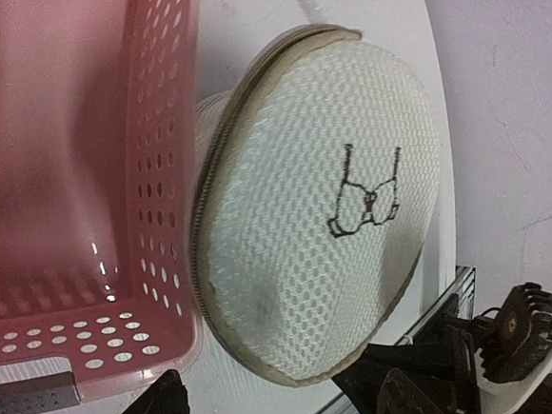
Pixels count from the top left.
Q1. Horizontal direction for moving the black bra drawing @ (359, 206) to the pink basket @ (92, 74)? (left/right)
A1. left

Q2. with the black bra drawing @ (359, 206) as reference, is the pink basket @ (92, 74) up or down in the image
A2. up

